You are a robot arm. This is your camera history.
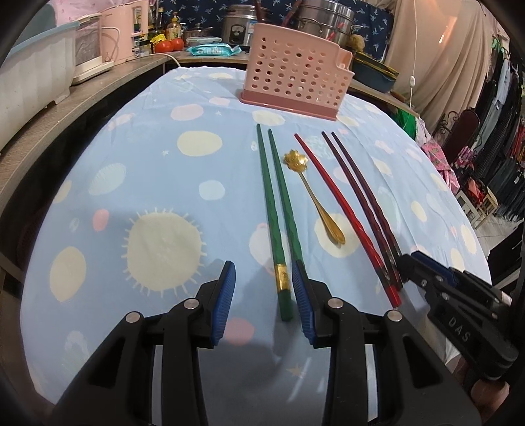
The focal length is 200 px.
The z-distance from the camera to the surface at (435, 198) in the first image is 25.5 cm.
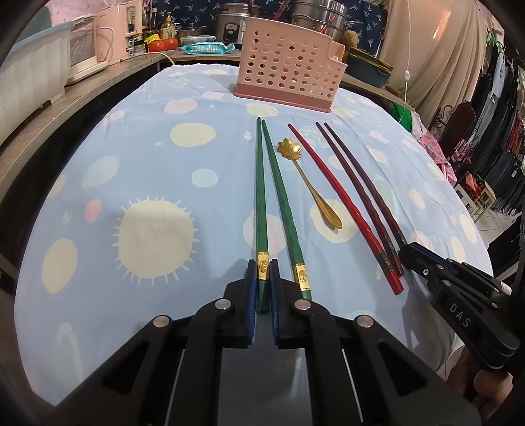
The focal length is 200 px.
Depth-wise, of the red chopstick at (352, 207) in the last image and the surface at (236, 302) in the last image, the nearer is the surface at (236, 302) in the last image.
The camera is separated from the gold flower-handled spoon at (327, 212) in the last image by 16.8 cm.
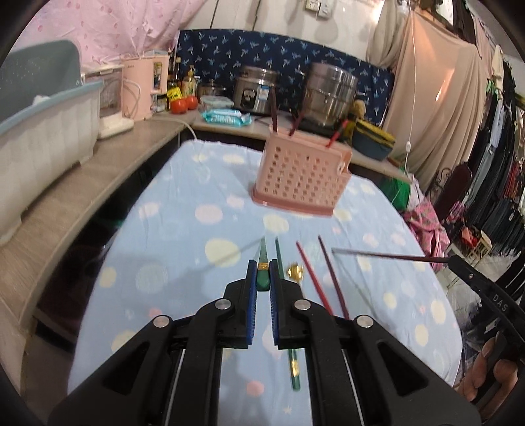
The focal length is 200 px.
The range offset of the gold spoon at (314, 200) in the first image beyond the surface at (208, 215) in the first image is 3.3 cm.
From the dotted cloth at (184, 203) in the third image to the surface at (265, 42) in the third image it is 115.9 cm.
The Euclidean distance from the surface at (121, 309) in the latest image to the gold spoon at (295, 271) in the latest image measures 24.7 cm.
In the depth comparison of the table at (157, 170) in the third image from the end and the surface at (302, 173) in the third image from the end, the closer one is the table at (157, 170) in the third image from the end.
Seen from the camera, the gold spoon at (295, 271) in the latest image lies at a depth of 28.6 cm.
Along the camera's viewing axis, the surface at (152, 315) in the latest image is 19.1 cm out.
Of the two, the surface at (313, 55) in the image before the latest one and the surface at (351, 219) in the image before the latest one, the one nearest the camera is the surface at (351, 219) in the image before the latest one.
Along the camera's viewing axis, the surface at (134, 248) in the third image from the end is 12.7 cm out.
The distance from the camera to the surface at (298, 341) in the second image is 6.2 cm.
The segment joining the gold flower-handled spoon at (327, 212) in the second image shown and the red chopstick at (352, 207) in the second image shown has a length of 2.9 cm.
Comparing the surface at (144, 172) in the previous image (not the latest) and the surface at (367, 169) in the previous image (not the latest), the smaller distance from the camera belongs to the surface at (144, 172) in the previous image (not the latest).
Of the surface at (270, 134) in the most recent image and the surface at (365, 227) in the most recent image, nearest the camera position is the surface at (270, 134) in the most recent image.
